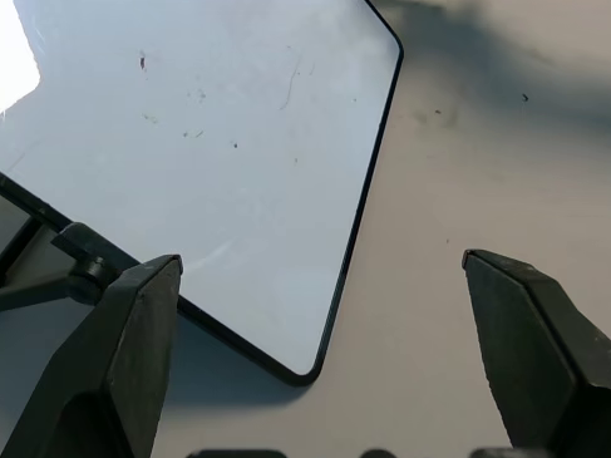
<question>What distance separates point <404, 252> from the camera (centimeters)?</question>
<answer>around 18 cm</answer>
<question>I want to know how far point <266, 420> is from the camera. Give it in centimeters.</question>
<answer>around 15 cm</answer>
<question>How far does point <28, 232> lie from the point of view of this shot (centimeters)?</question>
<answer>around 17 cm</answer>
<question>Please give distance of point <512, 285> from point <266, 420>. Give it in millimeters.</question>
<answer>around 86 mm</answer>
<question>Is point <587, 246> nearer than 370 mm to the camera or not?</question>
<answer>yes</answer>
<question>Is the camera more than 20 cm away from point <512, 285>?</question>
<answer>no</answer>
